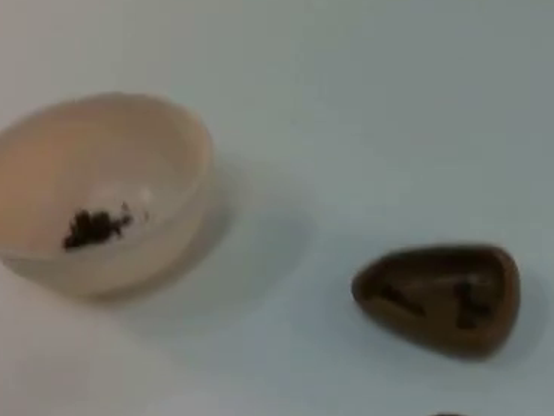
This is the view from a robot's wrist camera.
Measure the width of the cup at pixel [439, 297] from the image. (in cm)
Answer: 8.9cm
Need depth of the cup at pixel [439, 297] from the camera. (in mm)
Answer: 526mm
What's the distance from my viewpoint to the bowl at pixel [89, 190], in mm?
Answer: 597mm
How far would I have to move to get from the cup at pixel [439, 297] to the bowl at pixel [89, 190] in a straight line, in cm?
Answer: 24.4cm
